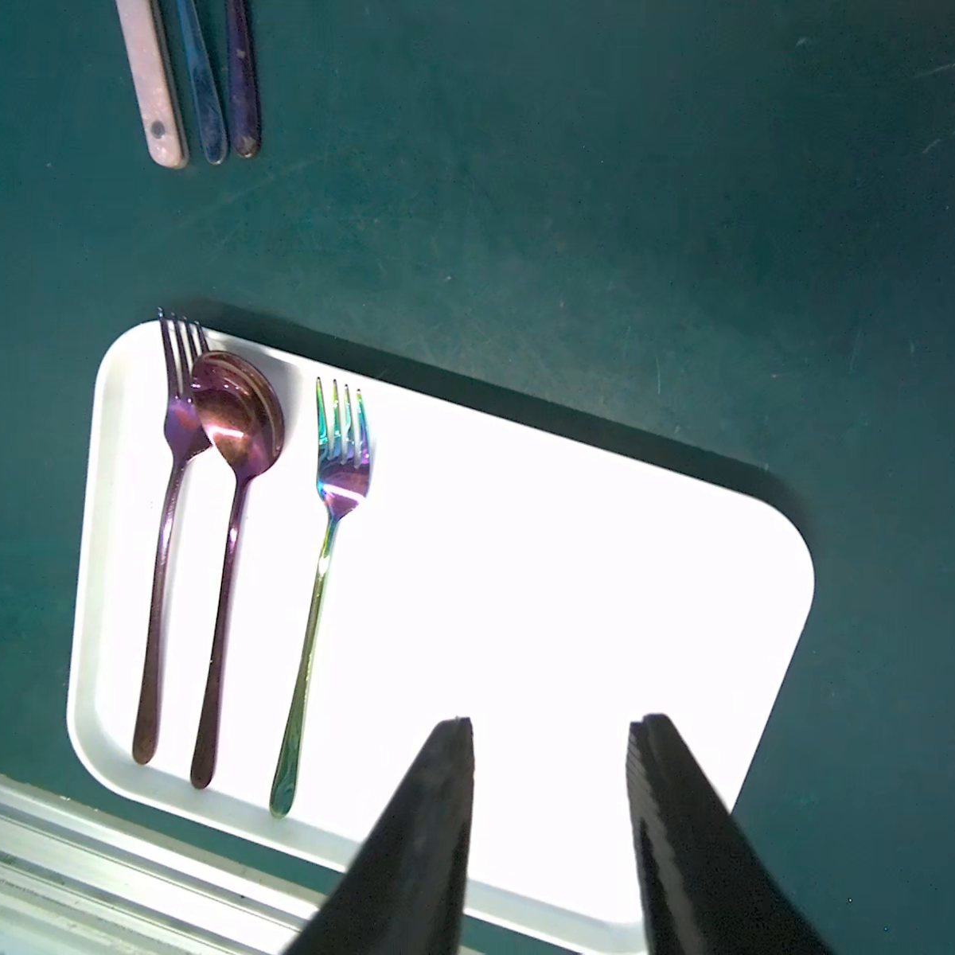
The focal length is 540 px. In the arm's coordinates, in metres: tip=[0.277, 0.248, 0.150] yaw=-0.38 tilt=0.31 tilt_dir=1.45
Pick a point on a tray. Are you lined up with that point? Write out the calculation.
Tray: pixel (559, 588)
Where the gripper would land: (577, 536)
Error right in the picture ≈ -0.008 m
Error up in the picture ≈ -0.023 m
Picture right, in the arm's axes = (cos(yaw), sin(yaw)) = (cos(-0.38), sin(-0.38)) = (0.929, -0.371)
Picture up, in the arm's axes = (-sin(yaw), cos(yaw)) = (0.371, 0.929)
Move = error right × picture right + error up × picture up = -0.008 × (0.929, -0.371) + (-0.023) × (0.371, 0.929) = (-0.016, -0.018) m
Goal = tip + move = (0.277, 0.248) + (-0.016, -0.018) = (0.261, 0.230) m
Length of the move = √((-0.016)² + (-0.018)²) = 0.024 m
Lined up (within 0.02 m)? 0.024 ≥ 0.02, so no
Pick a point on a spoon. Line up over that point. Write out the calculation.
Spoon: pixel (235, 399)
Where the gripper would land: (577, 536)
Error right in the picture ≈ -0.140 m
Error up in the picture ≈ 0.054 m
Picture right, in the arm's axes = (cos(yaw), sin(yaw)) = (cos(-0.38), sin(-0.38)) = (0.929, -0.371)
Picture up, in the arm's axes = (-sin(yaw), cos(yaw)) = (0.371, 0.929)
Move = error right × picture right + error up × picture up = -0.140 × (0.929, -0.371) + 0.054 × (0.371, 0.929) = (-0.110, 0.102) m
Goal = tip + move = (0.277, 0.248) + (-0.110, 0.102) = (0.167, 0.350) m
Length of the move = √((-0.110)² + 0.102²) = 0.150 m
Already lined up (within 0.02 m)? 0.150 ≥ 0.02, so no
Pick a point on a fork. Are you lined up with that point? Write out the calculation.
Fork: pixel (346, 452)
Where the gripper would land: (577, 536)
Error right in the picture ≈ -0.099 m
Error up in the picture ≈ 0.033 m
Picture right, in the arm's axes = (cos(yaw), sin(yaw)) = (cos(-0.38), sin(-0.38)) = (0.929, -0.371)
Picture up, in the arm's axes = (-sin(yaw), cos(yaw)) = (0.371, 0.929)
Move = error right × picture right + error up × picture up = -0.099 × (0.929, -0.371) + 0.033 × (0.371, 0.929) = (-0.080, 0.067) m
Goal = tip + move = (0.277, 0.248) + (-0.080, 0.067) = (0.197, 0.315) m
Length of the move = √((-0.080)² + 0.067²) = 0.104 m
Lined up (within 0.02 m)? 0.104 ≥ 0.02, so no
